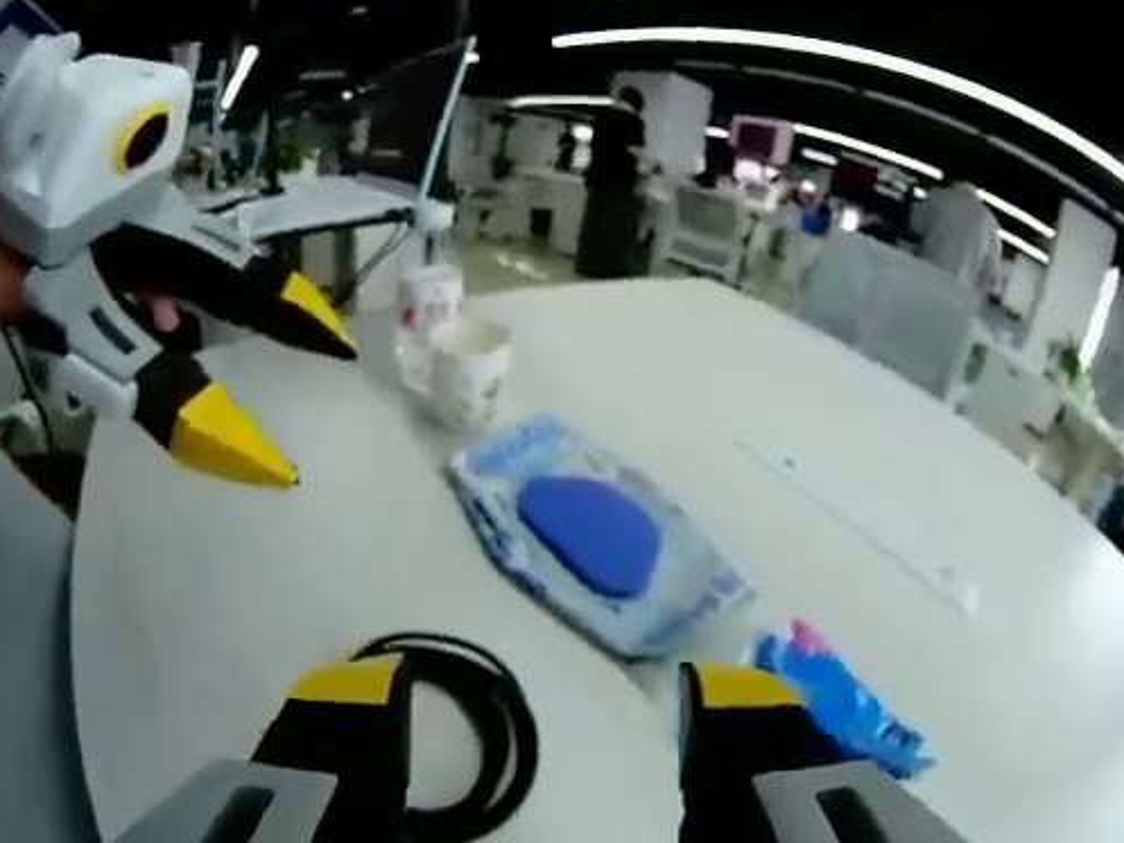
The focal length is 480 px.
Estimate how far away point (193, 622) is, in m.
0.21
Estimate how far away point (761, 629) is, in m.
0.27
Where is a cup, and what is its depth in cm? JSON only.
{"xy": [462, 412], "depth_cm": 38.0}
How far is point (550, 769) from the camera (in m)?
0.19
